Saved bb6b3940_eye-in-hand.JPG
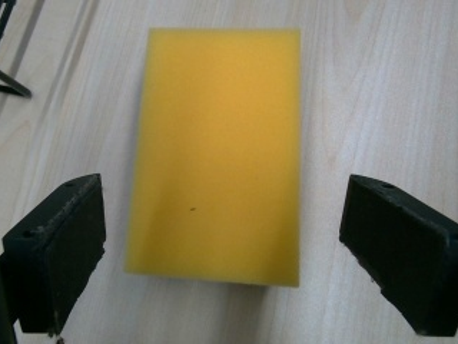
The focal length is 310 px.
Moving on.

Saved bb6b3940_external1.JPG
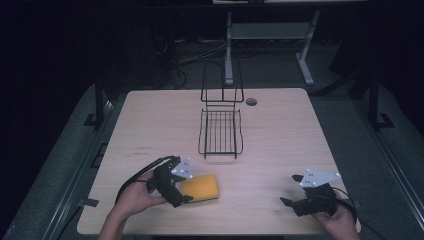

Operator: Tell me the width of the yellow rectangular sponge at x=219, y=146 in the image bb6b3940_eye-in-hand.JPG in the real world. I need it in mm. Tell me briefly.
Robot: About 67 mm across.
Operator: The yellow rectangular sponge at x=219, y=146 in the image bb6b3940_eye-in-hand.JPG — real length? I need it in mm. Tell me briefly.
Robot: Approximately 107 mm.
